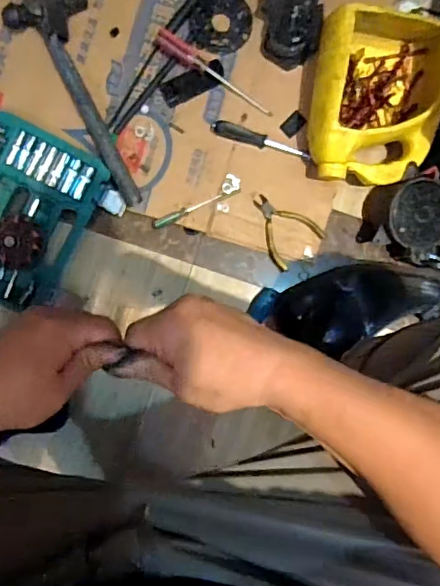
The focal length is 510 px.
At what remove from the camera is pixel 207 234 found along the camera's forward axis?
78.8 centimetres

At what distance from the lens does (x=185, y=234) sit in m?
0.788

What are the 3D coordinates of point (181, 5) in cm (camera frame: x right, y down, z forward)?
(-5.8, -43.9, 79.2)

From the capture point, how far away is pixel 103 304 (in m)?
0.773

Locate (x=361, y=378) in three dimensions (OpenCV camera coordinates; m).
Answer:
(0.091, 0.055, 0.325)

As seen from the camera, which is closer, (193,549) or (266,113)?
(193,549)

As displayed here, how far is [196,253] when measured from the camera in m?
0.795

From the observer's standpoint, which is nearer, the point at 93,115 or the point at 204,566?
the point at 204,566

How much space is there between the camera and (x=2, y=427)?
0.330 meters

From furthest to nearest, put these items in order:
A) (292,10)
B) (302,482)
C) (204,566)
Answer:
(292,10)
(302,482)
(204,566)

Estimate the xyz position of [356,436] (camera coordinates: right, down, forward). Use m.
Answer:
(0.085, 0.089, 0.314)

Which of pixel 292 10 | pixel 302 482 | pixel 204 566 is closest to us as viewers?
pixel 204 566

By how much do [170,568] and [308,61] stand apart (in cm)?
70.7

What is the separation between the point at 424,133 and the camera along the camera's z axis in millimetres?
744

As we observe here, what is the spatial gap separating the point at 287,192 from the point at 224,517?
522mm

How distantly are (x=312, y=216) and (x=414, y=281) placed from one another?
179 millimetres

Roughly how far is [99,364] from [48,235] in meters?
0.444

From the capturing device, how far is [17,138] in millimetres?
750

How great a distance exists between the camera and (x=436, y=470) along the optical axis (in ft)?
0.981

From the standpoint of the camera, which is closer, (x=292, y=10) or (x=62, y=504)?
(x=62, y=504)

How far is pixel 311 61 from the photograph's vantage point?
2.535 ft

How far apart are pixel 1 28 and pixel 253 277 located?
1.763ft

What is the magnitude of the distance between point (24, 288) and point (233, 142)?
38.1 cm
